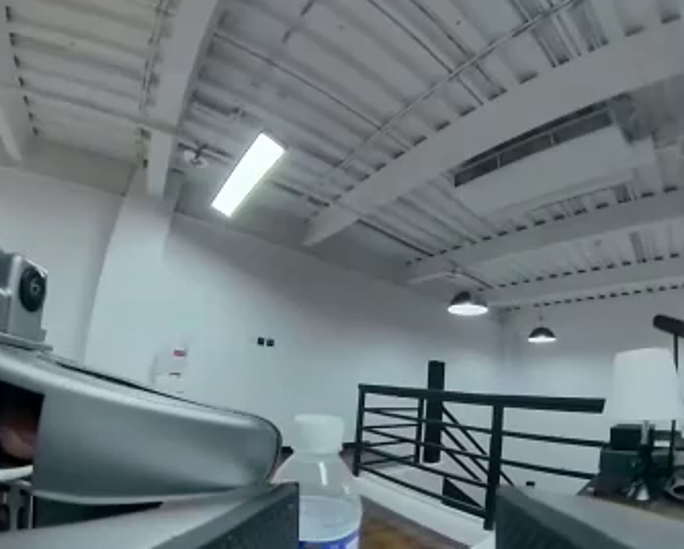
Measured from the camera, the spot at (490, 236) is 347.9 centimetres away.
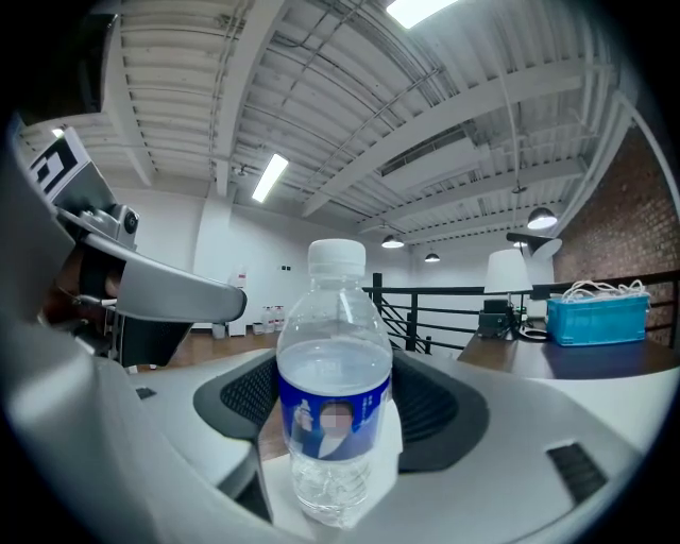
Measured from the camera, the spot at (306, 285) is 353.3 centimetres away.
